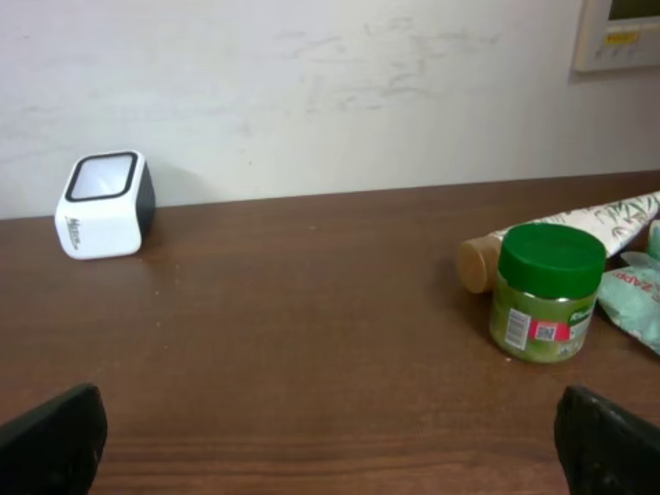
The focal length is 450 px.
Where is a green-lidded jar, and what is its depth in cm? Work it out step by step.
Location: (553, 256)
Edge pixels: (531, 361), (558, 226)
Size in pixels = √((558 − 531)² + (361 − 226)²) = 138 px
Physical size ≈ 9.9 cm
Depth = focal length × physical size ÷ size in pixels = 450 × 9.9 ÷ 138 = 32.3 cm
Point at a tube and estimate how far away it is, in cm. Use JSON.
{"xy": [613, 220], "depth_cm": 41.1}
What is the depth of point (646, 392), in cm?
29.4
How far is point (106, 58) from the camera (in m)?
0.537
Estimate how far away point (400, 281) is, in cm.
42.6
